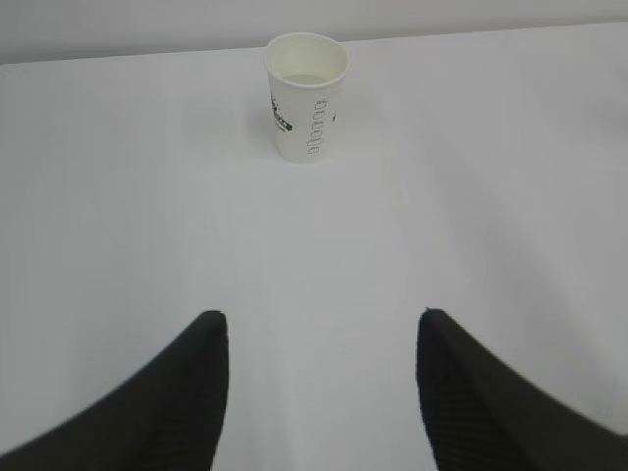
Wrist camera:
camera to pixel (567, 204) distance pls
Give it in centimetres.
51.8
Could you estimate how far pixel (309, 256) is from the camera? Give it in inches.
18.1
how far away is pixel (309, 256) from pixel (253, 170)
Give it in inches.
5.1
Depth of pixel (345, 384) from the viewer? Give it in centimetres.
38.3
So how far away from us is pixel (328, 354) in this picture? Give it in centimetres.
39.8
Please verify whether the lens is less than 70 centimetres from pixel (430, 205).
Yep.
